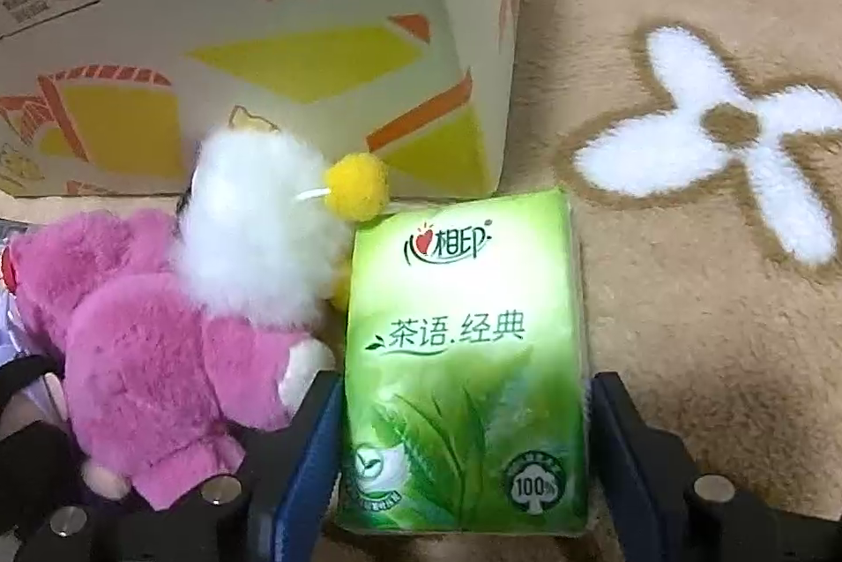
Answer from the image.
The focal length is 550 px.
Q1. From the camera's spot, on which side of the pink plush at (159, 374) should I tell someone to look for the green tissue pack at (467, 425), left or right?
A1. Right.

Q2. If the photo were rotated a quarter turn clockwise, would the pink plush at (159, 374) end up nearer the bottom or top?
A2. Top.

